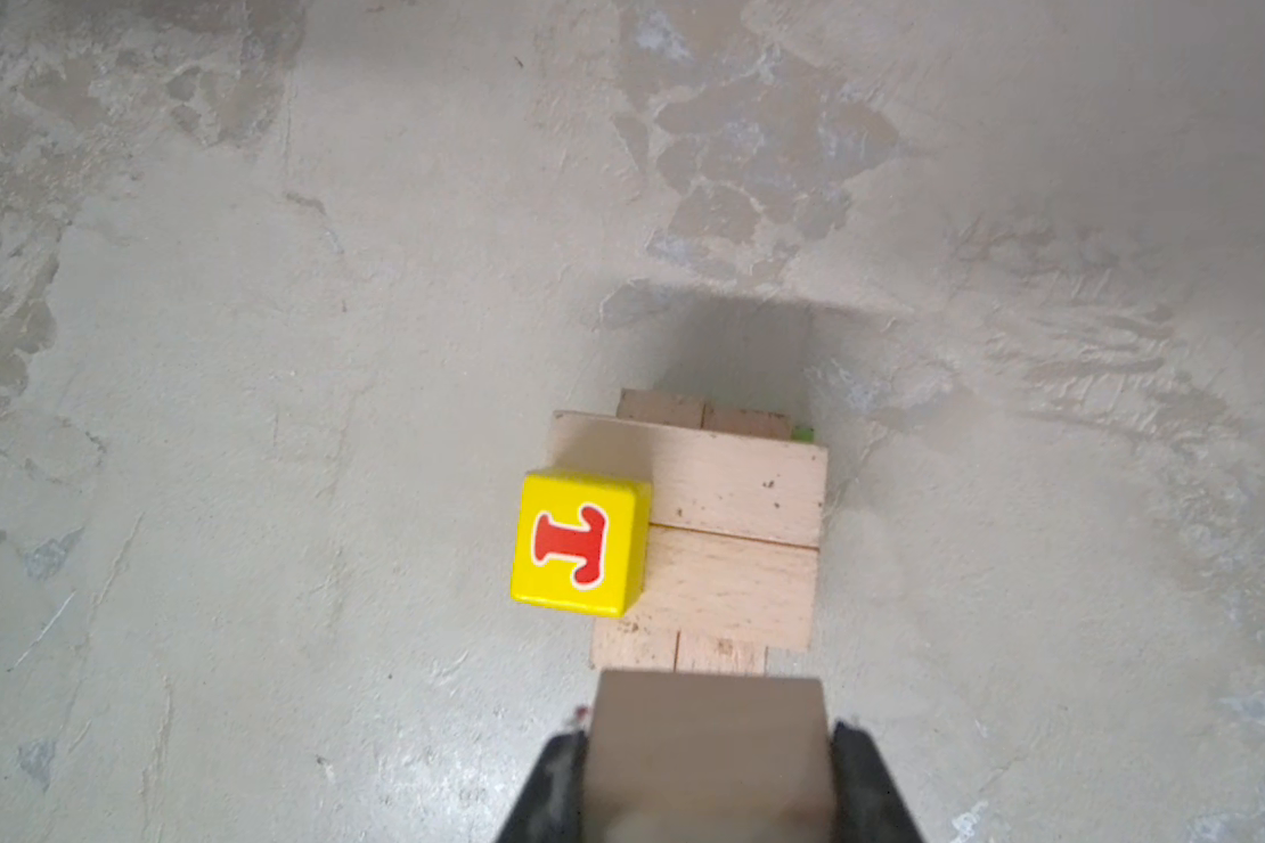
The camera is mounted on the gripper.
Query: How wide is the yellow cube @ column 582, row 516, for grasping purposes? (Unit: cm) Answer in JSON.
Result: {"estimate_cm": 3.1}
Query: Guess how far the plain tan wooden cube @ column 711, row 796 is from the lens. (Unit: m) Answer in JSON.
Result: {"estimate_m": 0.086}
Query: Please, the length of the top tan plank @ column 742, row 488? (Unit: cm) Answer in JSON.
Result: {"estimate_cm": 7.3}
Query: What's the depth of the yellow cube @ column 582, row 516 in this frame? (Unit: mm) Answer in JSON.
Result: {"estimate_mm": 186}
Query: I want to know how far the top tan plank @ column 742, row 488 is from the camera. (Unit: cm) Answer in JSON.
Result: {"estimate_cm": 20.0}
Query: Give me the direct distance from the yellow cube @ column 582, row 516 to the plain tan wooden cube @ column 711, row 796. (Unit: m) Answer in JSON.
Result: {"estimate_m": 0.104}
